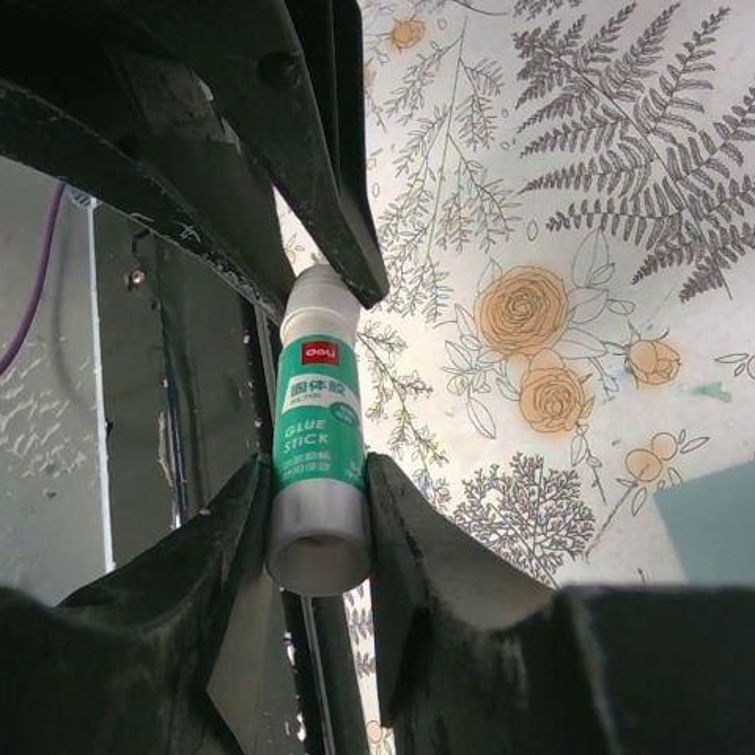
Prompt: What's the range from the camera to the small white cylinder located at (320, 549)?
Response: Approximately 119 mm.

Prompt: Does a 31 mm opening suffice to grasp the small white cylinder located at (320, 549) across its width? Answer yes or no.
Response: yes

